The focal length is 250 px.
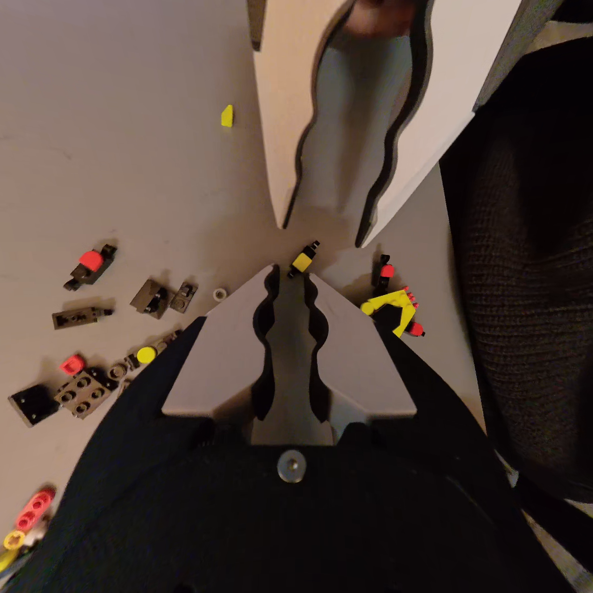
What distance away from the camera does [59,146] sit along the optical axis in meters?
0.126

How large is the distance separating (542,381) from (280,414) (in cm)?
16.7

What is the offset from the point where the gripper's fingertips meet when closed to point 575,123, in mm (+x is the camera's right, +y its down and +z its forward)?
(175, -94, 3)

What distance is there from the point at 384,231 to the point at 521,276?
90 millimetres

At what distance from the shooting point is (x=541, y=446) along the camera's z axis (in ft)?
0.556

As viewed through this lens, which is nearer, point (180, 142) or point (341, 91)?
point (180, 142)

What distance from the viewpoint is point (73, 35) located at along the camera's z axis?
0.427 feet

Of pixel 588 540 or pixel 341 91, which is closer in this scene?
pixel 341 91

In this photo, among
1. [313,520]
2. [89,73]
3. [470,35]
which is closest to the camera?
[313,520]

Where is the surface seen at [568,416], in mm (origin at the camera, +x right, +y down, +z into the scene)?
(169, 75, 155)

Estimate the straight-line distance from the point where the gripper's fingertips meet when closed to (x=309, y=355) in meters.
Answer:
0.052

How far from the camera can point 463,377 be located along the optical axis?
18.9cm

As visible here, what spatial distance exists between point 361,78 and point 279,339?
7.67 inches

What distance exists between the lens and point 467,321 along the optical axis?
19.4cm

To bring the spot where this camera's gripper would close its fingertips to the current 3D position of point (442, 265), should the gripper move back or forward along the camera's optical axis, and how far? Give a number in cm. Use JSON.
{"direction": "forward", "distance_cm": 3.8}

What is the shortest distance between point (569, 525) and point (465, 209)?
0.369 metres

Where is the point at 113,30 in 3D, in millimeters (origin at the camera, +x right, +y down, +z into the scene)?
(-100, -145, 136)

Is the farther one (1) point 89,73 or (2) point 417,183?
(1) point 89,73

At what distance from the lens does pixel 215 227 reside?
0.145m

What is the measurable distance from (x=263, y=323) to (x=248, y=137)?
125 millimetres

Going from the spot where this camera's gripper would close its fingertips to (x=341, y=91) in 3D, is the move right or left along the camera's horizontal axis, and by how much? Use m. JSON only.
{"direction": "right", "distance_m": 0.032}

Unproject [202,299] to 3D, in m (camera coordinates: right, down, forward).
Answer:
(-0.053, 0.001, 0.141)

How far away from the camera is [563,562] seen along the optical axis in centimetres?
34.7

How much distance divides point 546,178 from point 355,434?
0.207m

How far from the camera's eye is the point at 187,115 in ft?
0.474

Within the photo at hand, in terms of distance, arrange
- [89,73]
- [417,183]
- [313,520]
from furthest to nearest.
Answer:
[89,73]
[417,183]
[313,520]

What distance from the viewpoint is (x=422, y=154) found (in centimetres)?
9.5
